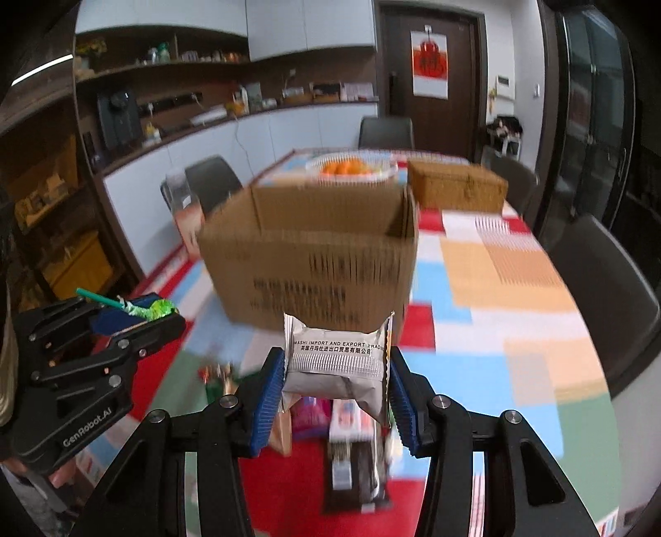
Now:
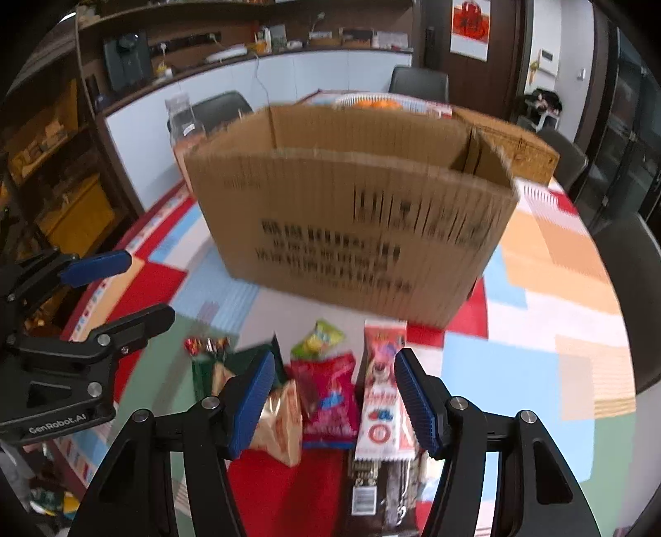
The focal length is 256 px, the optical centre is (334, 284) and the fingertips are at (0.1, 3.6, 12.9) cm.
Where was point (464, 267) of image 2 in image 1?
[391, 299]
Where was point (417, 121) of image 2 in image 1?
[362, 193]
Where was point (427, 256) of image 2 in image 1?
[363, 295]
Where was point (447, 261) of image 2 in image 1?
[378, 297]
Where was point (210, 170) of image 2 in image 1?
[215, 247]
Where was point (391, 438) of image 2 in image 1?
[355, 422]
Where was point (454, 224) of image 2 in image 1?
[375, 272]
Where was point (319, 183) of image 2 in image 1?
[287, 253]
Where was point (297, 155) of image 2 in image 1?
[272, 237]
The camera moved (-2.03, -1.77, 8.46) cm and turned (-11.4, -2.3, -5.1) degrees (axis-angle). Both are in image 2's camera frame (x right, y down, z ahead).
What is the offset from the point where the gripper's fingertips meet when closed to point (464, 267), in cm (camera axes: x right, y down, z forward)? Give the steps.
Match in image 1: (391, 299)
Lens distortion: too large to triangulate
Depth by eye: about 15.3 cm
Right of the camera: about 8.6 cm
Down from the camera: about -1.1 cm
Offset = (right, down, depth) - fingertips = (8.6, -1.1, 15.3) - (0.1, 3.6, 12.9) = (8.5, -4.7, 2.4) cm
Would the fingertips close on that exact spot? no
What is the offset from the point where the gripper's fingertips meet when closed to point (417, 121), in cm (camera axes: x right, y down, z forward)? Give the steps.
Match in image 1: (362, 193)
Lens distortion: too large to triangulate
Depth by eye: about 20.6 cm
Right of the camera: about 8.2 cm
Down from the camera: about -16.2 cm
Offset = (right, down, depth) - fingertips = (8.2, -16.2, 20.6) - (0.1, 3.6, 12.9) = (8.1, -19.8, 7.7) cm
Would the fingertips close on that exact spot? no
